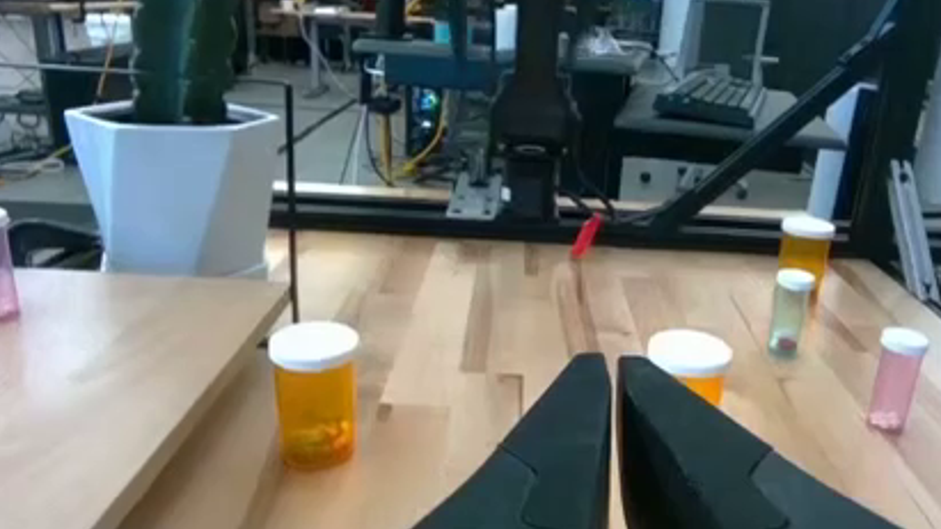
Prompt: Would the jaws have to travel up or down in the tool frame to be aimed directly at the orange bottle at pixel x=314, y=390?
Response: Go down.

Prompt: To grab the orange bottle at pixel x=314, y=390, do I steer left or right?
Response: From what I can see, left.

